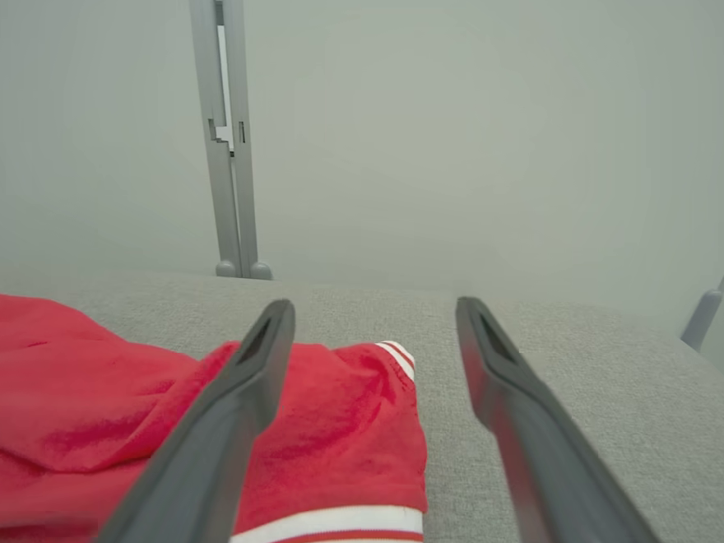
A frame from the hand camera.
Estimate the true distance between the spot at pixel (252, 78) and the spot at pixel (642, 109). Report lengths in cm. Number only.
65.3
For this image, determine the depth of the spot at pixel (201, 242). Report lengths in cm. Number only.
78.2
Camera-to-spot at pixel (117, 286) range? Report lengths in cm. Number only.
42.7
